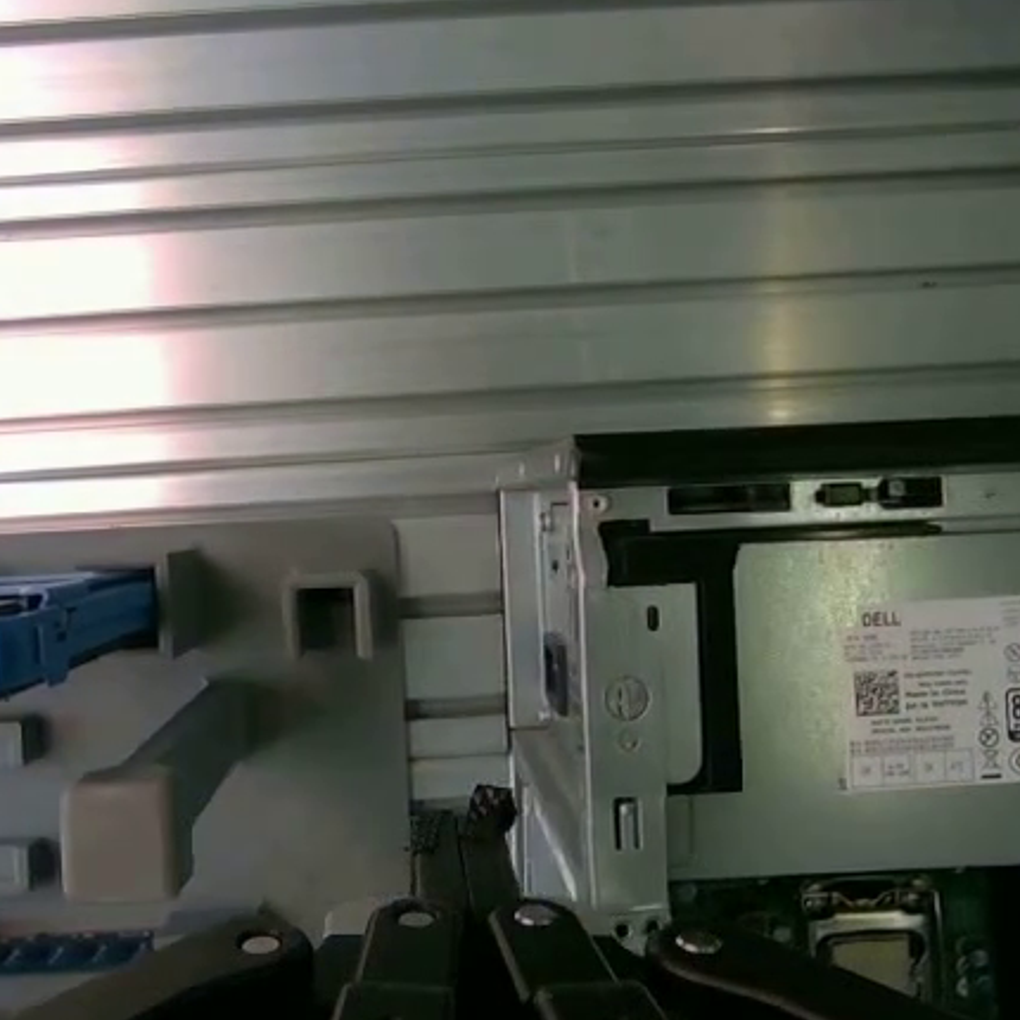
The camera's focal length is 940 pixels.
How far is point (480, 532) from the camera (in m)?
0.370
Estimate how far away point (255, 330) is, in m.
0.372
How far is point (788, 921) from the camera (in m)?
0.346
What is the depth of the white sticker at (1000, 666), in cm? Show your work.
True size ≈ 4.2 cm
Opposite edges: (997, 599), (1007, 784)
Apparent size = √((1007 − 997)² + (784 − 599)²) = 185 px
Distance = focal length × true size / apparent size = 940 × 4.2 / 185 = 21.3 cm
